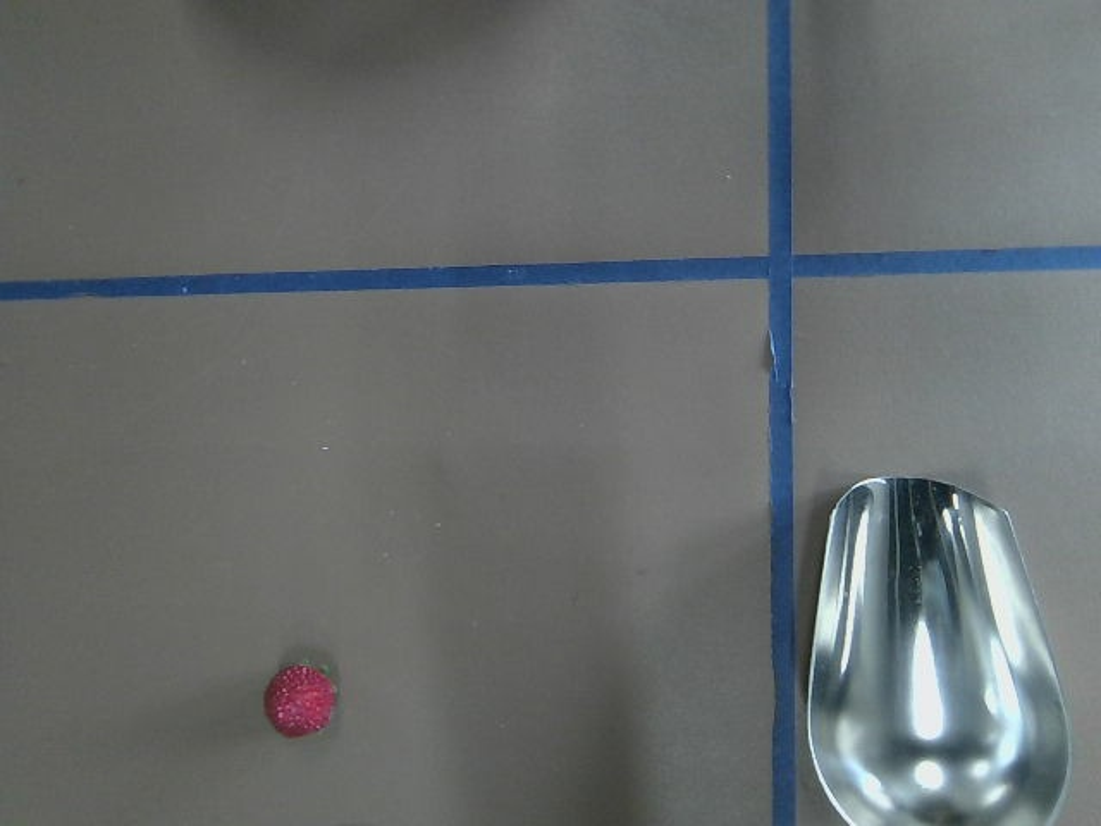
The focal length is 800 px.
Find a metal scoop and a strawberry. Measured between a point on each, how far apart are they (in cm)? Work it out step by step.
Metal scoop: pixel (934, 706), depth ≈ 32.7 cm
Strawberry: pixel (300, 697), depth ≈ 35.9 cm
Gap across the image ≈ 27.1 cm
Depth gap = 35.9 - 32.7 = 3.2 cm
Straight-line distance = √(gap across the image² + depth gap²) = √(27.1² + 3.2²) = 27.3 cm
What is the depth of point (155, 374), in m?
0.397
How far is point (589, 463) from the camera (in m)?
0.366
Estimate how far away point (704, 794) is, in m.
0.357
